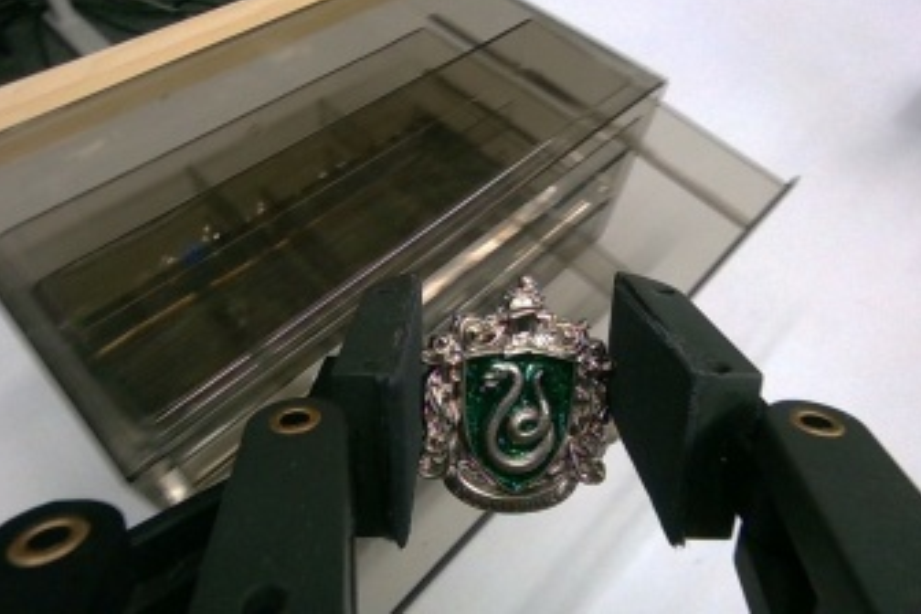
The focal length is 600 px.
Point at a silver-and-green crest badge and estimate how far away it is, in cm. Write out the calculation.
Pixel: (519, 365)
Opposite edges: (425, 392), (603, 397)
Span in the image = sqrt((603 - 425)^2 + (397 - 392)^2) = 178 px
Actual span ≈ 2.7 cm
Depth = focal length * actual span / span in the image = 600 * 2.7 / 178 = 9.1 cm
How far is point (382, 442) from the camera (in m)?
0.074
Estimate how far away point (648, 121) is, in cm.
25.2
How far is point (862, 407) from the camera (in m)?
0.290
